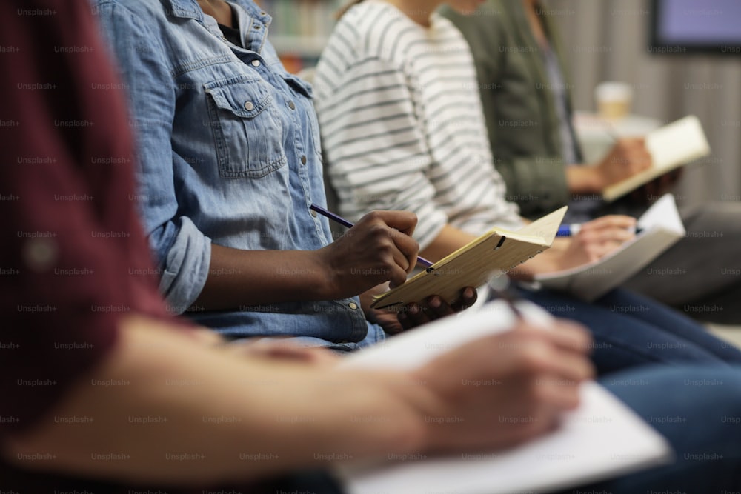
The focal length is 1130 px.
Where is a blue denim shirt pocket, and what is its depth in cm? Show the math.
Location: (244, 128)
Edges: (230, 78), (258, 178)
Size in pixels = √((258 − 230)² + (178 − 78)²) = 104 px
Real size ≈ 12.5 cm
Depth = focal length × real size / size in pixels = 1130 × 12.5 / 104 = 135.8 cm
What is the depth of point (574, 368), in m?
0.935
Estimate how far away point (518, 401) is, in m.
0.932
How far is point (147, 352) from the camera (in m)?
0.876
